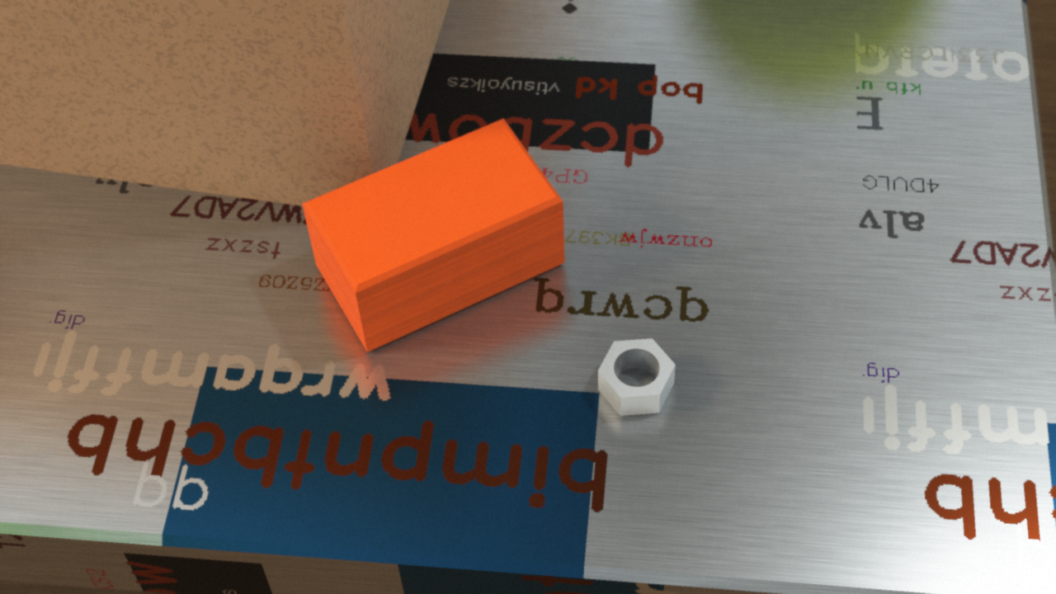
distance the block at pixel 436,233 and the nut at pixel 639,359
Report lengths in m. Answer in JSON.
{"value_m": 0.058}

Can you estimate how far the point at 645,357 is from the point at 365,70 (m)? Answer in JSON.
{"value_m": 0.097}

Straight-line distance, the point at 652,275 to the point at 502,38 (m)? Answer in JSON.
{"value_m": 0.093}

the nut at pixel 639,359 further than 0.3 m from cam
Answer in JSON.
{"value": true}

